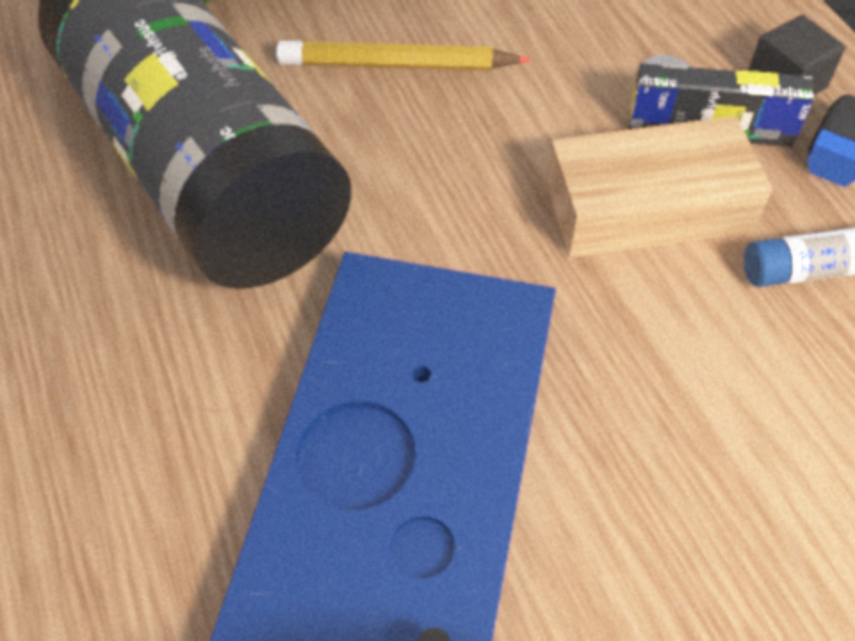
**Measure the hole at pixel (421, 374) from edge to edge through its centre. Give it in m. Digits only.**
0.006

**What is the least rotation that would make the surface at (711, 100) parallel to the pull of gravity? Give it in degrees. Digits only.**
0

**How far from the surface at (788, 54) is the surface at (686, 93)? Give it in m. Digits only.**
0.049

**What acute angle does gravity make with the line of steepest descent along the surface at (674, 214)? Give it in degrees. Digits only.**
0

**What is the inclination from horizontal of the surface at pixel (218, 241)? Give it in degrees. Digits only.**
90

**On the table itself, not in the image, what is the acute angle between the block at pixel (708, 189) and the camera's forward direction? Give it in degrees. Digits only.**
82

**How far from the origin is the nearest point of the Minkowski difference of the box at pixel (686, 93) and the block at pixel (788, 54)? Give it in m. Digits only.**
0.008

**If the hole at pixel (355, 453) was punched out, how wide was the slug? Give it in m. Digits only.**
0.036

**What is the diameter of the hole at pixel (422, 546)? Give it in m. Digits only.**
0.018

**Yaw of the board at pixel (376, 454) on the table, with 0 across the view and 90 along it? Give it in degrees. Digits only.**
77

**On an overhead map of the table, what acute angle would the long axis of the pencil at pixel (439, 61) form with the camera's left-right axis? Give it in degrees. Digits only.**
3

